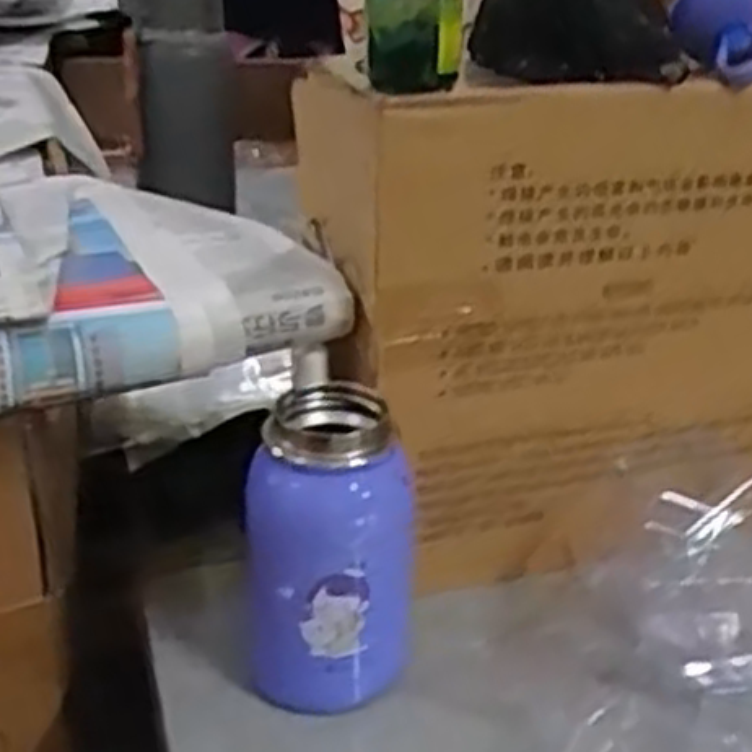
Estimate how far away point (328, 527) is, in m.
0.48
